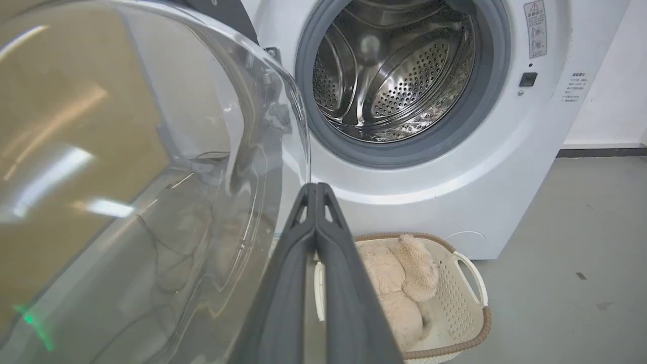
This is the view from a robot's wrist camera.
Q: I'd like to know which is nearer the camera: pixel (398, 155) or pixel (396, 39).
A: pixel (398, 155)
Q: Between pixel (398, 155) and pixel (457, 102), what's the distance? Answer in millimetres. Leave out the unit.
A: 143
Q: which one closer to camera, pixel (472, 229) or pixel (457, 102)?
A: pixel (457, 102)
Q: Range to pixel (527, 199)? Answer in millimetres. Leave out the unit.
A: 506
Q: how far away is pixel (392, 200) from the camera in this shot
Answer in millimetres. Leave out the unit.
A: 530
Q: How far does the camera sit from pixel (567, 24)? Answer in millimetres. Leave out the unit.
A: 323
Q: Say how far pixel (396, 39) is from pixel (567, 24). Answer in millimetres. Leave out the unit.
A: 429
